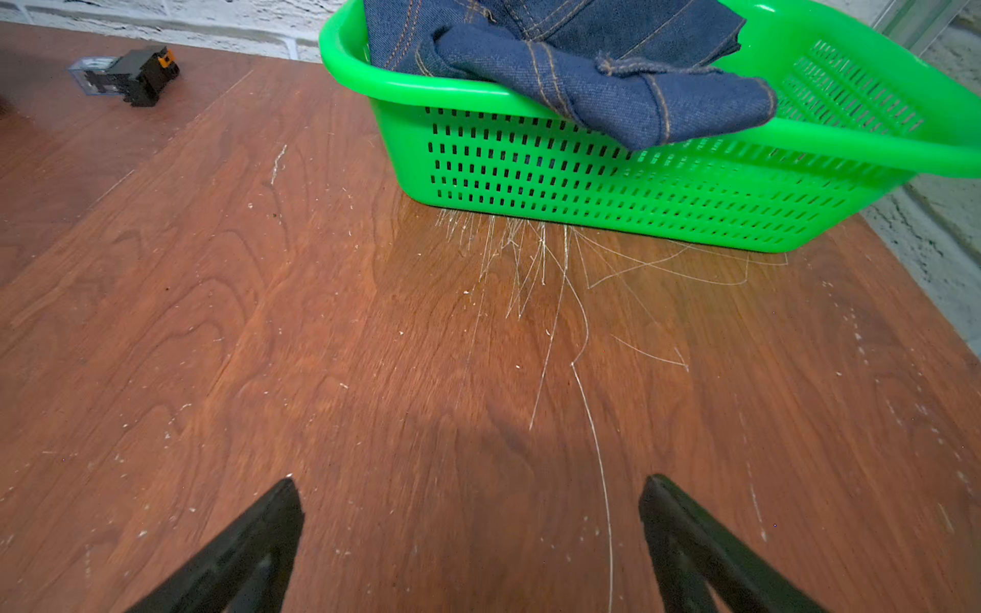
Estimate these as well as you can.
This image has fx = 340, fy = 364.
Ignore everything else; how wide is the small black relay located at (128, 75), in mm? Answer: 47 mm
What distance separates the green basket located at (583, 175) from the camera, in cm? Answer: 20.7 cm
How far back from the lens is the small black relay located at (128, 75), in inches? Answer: 12.0 in
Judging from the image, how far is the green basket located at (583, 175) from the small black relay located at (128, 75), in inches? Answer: 15.9 in
